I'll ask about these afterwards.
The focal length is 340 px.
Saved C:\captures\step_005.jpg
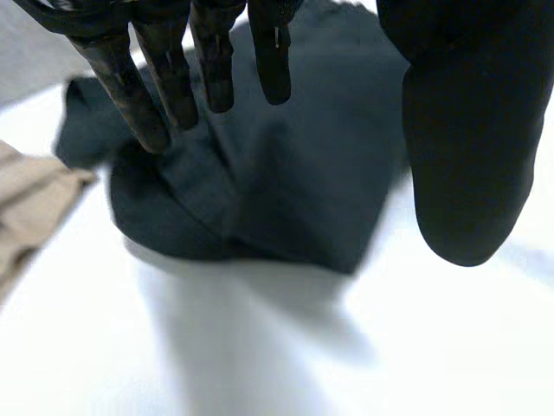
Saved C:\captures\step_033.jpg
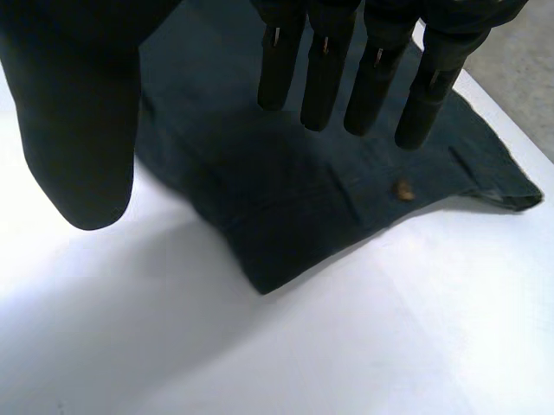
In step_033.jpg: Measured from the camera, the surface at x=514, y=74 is 23 in away.
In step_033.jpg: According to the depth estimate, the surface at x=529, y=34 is 22 in from the camera.
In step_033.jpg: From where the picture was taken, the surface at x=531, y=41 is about 22 in away.
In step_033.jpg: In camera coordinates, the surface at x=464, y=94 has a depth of 23 in.
